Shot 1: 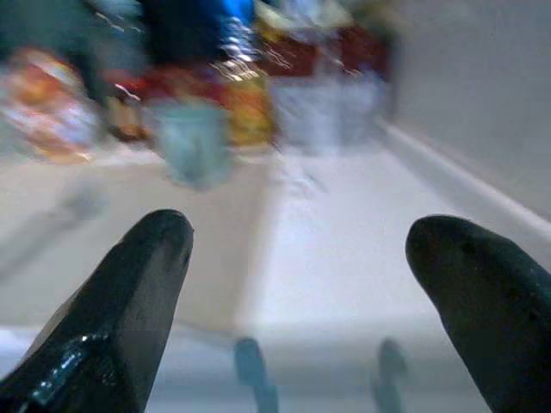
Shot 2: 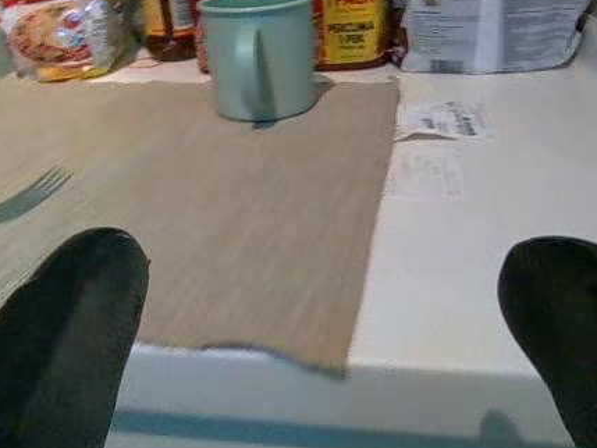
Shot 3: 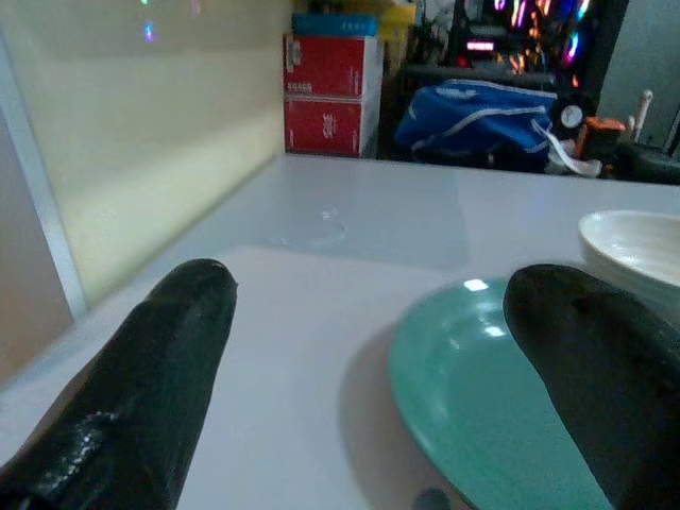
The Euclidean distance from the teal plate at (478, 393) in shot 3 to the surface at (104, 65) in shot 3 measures 15.1 inches.
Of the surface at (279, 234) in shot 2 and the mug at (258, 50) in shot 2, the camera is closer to the surface at (279, 234) in shot 2.
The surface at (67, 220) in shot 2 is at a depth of 11.6 inches.
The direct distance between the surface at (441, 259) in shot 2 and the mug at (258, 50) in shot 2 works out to 8.1 inches.
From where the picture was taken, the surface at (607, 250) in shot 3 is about 15.6 inches away.
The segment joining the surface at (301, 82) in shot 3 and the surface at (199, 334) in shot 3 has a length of 30.2 inches.
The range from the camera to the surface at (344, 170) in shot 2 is 13.1 inches.
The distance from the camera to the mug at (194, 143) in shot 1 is 15.5 inches.
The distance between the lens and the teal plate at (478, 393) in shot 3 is 10.8 inches.
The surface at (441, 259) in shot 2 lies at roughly 9.8 inches from the camera.
